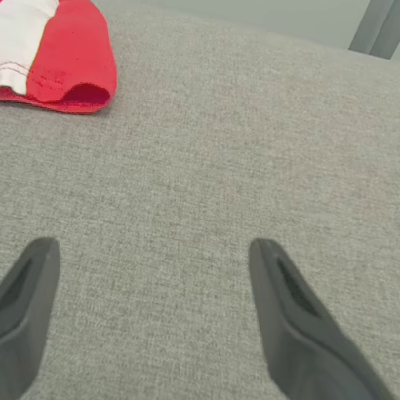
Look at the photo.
- What's the camera's distance to the spot at (195,121)?
[A] 25.9 cm
[B] 72.5 cm
[C] 43.4 cm
- A
- distance the spot at (195,121) and the spot at (10,307)
[A] 27.7 cm
[B] 13.3 cm
[C] 9.2 cm
[D] 19.2 cm
- D
- Check which of the spot at (10,307) and the spot at (67,326) is farther from the camera.
[A] the spot at (67,326)
[B] the spot at (10,307)
- A
- If I'm looking through this camera, how far away is the spot at (30,218)?
[A] 18.5 cm
[B] 11.9 cm
- A
- How much is the distance from the spot at (25,237) to the spot at (72,22)?
[A] 15.9 cm
[B] 10.3 cm
- A
- Is it the spot at (25,237) or the spot at (72,22) that's farther from the camera?
[A] the spot at (72,22)
[B] the spot at (25,237)
- A
